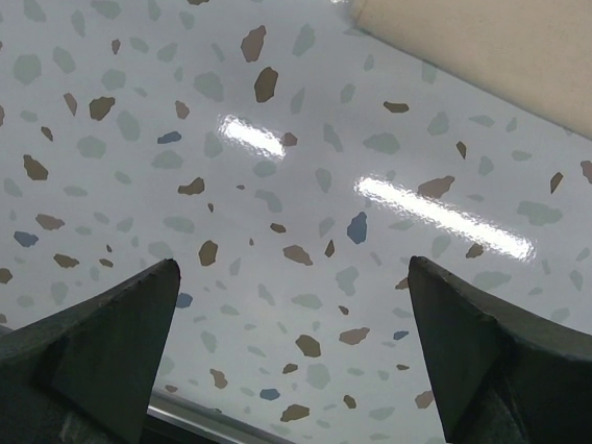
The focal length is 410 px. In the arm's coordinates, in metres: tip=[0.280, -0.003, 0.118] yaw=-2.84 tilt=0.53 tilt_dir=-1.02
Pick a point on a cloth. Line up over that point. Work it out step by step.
Cloth: at (537, 22)
Spot straight below the gripper: (324, 181)
Gap right in the picture ≈ 0.108 m
Gap up in the picture ≈ 0.091 m
Picture right, in the arm's axes = (cos(yaw), sin(yaw)) = (cos(-2.84), sin(-2.84)) = (-0.955, -0.297)
Picture up, in the arm's axes = (-sin(yaw), cos(yaw)) = (0.297, -0.955)
Move = gap right · picture right + gap up · picture up = 0.108 · (-0.955, -0.297) + 0.091 · (0.297, -0.955) = (-0.076, -0.119) m
New position = tip + move = (0.280, -0.003) + (-0.076, -0.119) = (0.204, -0.122) m
Distance to move = √((-0.076)² + (-0.119)²) = 0.141 m
Already lined up (within 0.02 m)? 0.141 ≥ 0.02, so no
